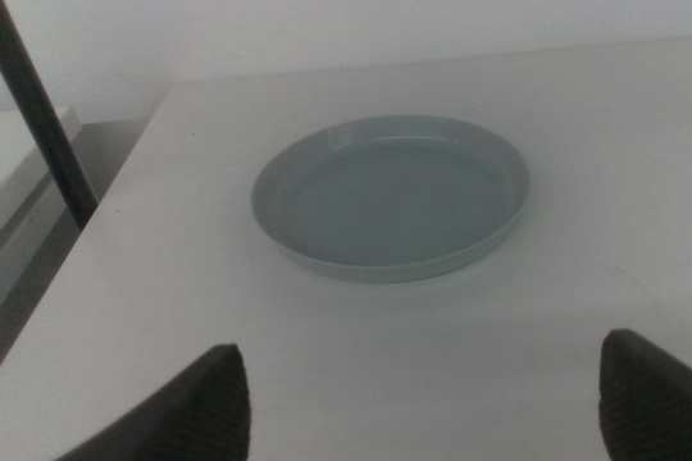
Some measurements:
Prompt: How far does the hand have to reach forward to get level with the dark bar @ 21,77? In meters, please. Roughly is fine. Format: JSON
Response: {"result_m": 0.28}

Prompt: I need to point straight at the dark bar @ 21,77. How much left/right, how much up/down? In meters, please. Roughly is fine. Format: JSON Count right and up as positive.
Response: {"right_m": -0.25, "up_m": 0.03}

